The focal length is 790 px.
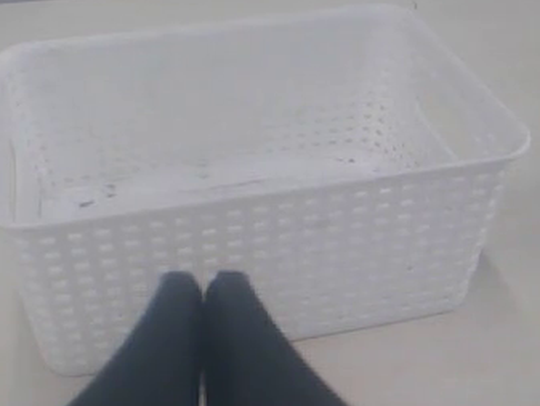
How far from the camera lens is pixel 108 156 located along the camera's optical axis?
0.43 metres

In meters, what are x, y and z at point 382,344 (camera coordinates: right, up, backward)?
(0.048, -0.061, -0.357)

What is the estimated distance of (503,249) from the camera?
40.4cm

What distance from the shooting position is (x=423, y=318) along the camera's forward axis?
0.37m

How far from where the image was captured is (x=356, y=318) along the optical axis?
14.04 inches

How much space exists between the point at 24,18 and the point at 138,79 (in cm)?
27.7

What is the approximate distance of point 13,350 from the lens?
1.162 feet

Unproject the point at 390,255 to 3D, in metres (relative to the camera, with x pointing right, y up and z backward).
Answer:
(0.049, -0.021, -0.330)

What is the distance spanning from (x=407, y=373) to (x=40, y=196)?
0.21 meters

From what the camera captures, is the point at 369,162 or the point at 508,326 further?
the point at 369,162

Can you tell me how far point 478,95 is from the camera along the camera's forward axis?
356 mm

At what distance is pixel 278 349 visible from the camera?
0.09 m

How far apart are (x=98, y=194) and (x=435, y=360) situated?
0.20 meters

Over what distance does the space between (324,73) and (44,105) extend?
0.500ft

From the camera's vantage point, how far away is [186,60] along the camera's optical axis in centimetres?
40.9

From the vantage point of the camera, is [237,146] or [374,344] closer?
[374,344]

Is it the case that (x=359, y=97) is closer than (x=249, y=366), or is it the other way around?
(x=249, y=366)

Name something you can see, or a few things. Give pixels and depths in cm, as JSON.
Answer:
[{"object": "white basket", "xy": [244, 251], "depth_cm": 31.0}]
